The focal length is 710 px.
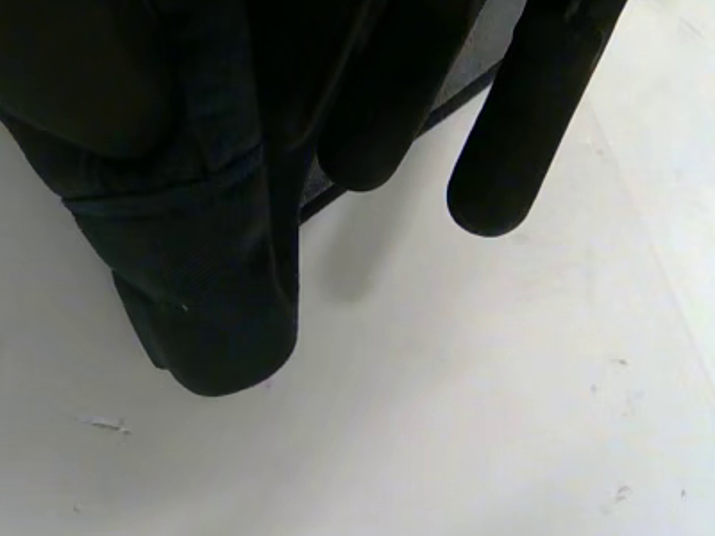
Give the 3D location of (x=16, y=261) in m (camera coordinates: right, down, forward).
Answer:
(-0.065, -0.001, 0.128)

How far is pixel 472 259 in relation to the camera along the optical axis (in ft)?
0.604

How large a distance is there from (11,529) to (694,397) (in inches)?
7.35

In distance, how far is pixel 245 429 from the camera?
0.147 meters

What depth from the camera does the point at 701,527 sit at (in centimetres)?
21.2

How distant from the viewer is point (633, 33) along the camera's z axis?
239 mm

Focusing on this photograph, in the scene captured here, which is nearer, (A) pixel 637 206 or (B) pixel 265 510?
(B) pixel 265 510

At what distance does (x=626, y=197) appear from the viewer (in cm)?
22.0

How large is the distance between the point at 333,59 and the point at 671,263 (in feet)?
0.457

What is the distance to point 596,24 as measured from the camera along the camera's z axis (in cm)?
12.7

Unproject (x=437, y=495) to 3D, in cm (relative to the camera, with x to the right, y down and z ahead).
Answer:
(1.8, 5.2, 16.8)

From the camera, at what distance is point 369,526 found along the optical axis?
0.519 feet

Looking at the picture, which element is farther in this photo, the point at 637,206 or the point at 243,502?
the point at 637,206

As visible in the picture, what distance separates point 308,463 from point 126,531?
0.040 meters

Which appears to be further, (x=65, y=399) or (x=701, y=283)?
(x=701, y=283)

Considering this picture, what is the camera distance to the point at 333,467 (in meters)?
0.156

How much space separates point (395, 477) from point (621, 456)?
7.1 cm
